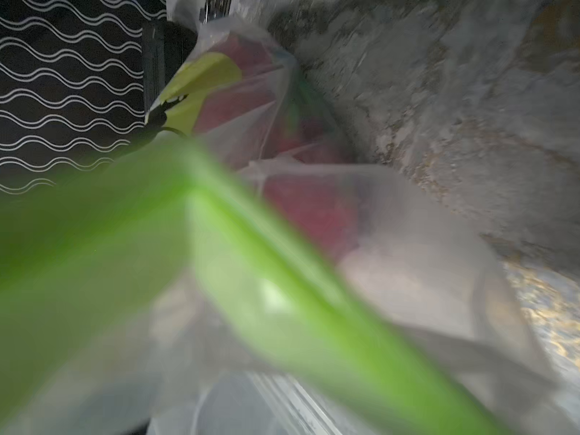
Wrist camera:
Q: depth from camera for point [257, 26]
1: 28 cm 2: 50 cm
A: 1: 28 cm
Q: Depth of point [360, 155] from the viewer?
1: 13 cm 2: 21 cm
A: 2: 21 cm
Q: What's the depth to point [493, 124]?
1: 23 cm 2: 35 cm 3: 9 cm 4: 14 cm
A: 4: 14 cm
Q: Judging from the image, how far is point [531, 207] from point [14, 106]?
1: 43 cm 2: 78 cm 3: 253 cm 4: 140 cm
A: 2: 78 cm
Q: Determine the distance from point [360, 155] to point [257, 26].
1: 21 cm 2: 33 cm
A: 1: 21 cm
Q: Find the distance between point [531, 207] and the camera.
1: 22 cm 2: 14 cm
A: 2: 14 cm
